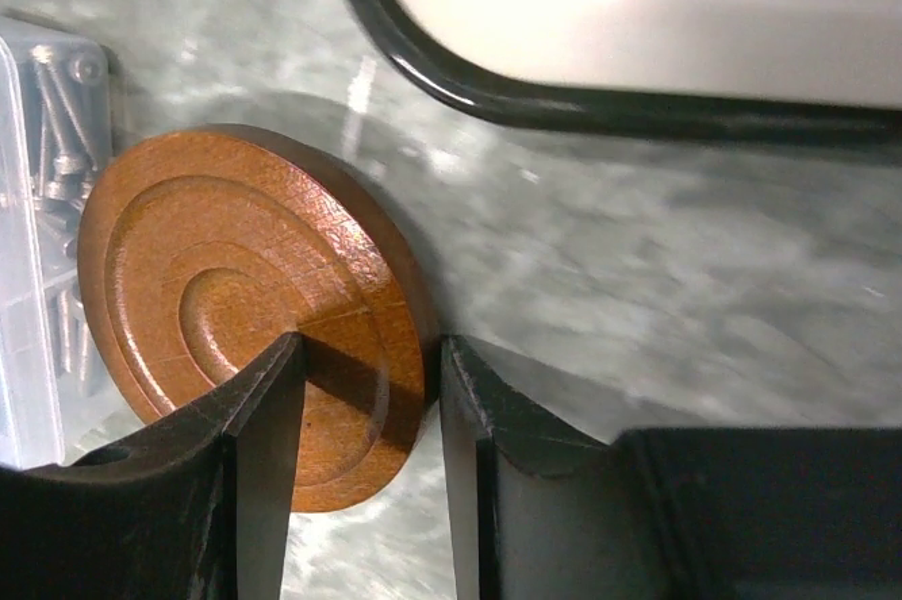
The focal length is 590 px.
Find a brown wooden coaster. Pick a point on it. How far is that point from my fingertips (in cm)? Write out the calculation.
Where the fingertips would meet: at (374, 346), depth ≈ 14.9 cm
Brown wooden coaster: at (241, 249), depth ≈ 14.4 cm
Ahead = object depth - fingertip depth = 14.4 - 14.9 = -0.5 cm
Right of the fingertips ≈ -3.3 cm
Down from the fingertips ≈ -2.4 cm
Straight-line distance = sqrt(ahead^2 + right^2 + down^2) = sqrt((-0.5)^2 + (-3.3)^2 + (-2.4)^2) = 4.1 cm
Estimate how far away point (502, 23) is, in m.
0.11
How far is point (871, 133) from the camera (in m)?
0.09
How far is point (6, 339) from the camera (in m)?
0.16
